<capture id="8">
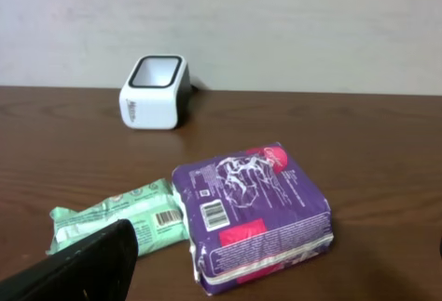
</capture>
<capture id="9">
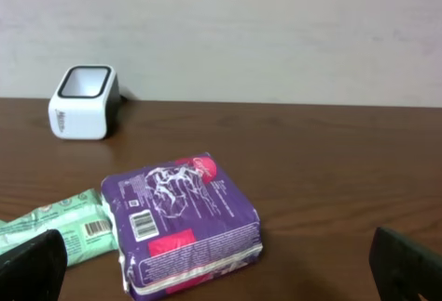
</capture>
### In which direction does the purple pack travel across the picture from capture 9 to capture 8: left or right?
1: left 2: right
2

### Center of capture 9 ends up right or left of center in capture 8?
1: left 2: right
2

